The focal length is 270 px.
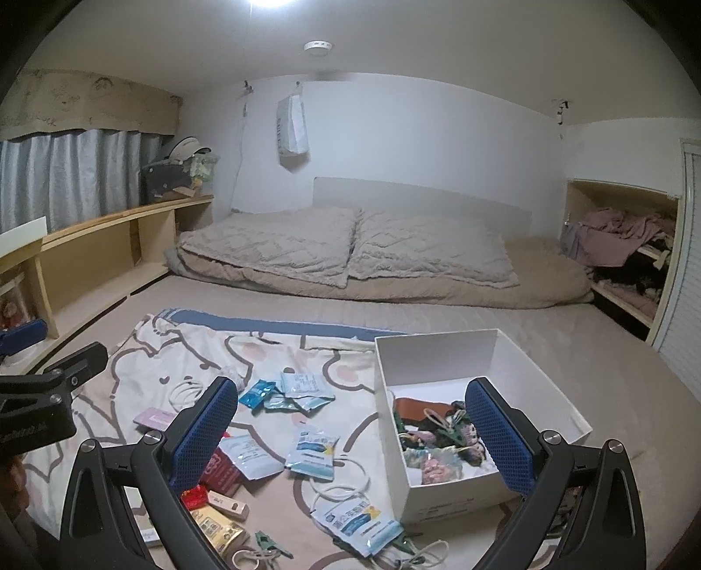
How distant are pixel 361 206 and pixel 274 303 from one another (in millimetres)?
660

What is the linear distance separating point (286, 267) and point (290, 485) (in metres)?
0.77

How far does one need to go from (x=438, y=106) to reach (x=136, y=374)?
152.1cm

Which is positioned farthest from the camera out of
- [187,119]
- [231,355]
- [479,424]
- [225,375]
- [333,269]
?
[187,119]

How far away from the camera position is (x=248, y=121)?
1073 millimetres

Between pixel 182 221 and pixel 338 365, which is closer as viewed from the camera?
pixel 338 365

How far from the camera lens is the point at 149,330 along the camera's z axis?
55.7 cm

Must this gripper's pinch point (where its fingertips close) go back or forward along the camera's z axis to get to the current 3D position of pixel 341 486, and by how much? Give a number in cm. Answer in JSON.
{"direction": "forward", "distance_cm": 17.7}

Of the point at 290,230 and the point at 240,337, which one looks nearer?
the point at 240,337

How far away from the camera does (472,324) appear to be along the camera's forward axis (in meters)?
0.81

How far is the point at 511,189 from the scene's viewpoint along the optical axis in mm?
1141

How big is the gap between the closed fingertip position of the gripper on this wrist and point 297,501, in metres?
0.28

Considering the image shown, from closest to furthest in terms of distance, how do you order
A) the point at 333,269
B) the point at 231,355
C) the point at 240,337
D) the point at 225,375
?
the point at 225,375
the point at 231,355
the point at 240,337
the point at 333,269

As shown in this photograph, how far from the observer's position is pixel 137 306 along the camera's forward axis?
0.69 metres

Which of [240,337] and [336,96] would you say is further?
[336,96]

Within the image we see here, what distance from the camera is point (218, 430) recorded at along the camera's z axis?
3.44 inches

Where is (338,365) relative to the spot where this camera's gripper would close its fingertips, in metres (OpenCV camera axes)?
(-0.032, 0.098, 0.434)

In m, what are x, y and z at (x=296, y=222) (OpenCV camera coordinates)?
(-0.236, -0.329, 1.076)

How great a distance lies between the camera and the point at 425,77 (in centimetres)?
93.3

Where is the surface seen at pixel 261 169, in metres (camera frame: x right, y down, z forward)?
(-0.457, -0.664, 1.181)

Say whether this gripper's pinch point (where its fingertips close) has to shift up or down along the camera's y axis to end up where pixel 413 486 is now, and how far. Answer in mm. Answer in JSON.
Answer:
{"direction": "down", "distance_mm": 137}

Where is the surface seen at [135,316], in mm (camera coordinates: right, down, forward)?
(-676, 45, 637)

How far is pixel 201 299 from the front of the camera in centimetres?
82.0

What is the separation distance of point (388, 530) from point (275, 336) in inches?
19.15

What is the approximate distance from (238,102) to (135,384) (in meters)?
1.36

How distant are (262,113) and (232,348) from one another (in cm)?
116.6

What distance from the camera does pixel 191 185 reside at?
1013 millimetres
